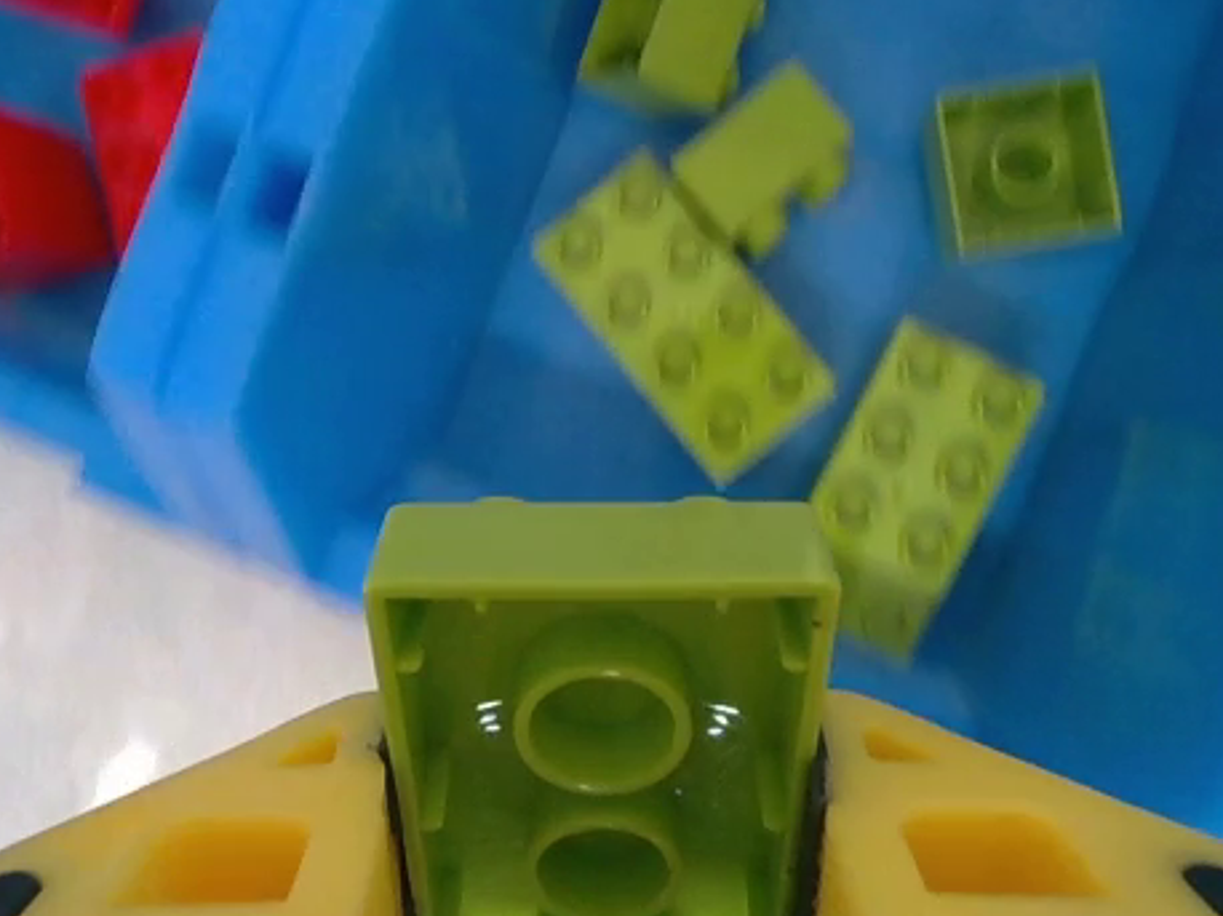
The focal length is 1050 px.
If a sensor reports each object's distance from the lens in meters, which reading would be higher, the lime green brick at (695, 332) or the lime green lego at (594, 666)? The lime green brick
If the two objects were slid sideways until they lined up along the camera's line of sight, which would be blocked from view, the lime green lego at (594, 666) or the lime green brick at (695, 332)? The lime green brick
